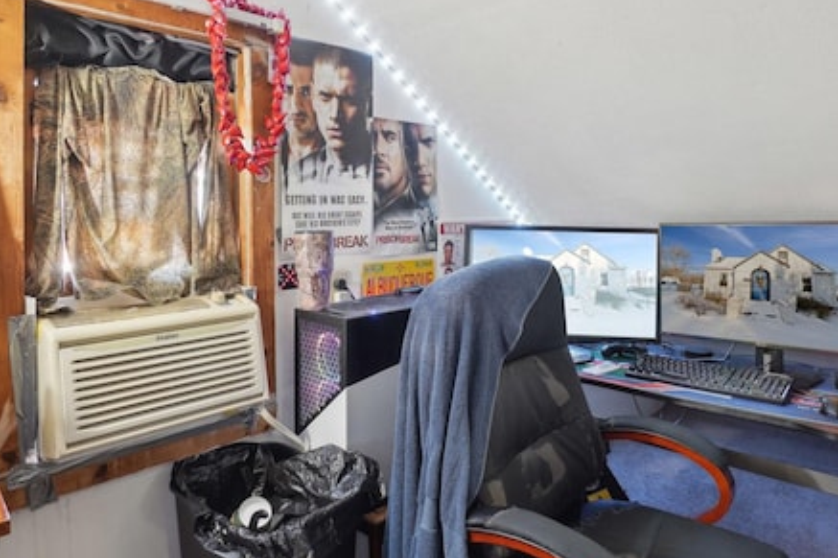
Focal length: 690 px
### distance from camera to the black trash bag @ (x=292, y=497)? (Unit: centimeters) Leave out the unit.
137.7

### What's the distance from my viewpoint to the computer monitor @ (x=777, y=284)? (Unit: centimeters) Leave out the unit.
174.8

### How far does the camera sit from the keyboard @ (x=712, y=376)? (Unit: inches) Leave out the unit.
63.4

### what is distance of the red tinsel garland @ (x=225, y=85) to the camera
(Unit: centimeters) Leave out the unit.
137.9

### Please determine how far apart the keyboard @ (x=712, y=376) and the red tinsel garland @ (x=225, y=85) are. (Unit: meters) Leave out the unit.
1.244

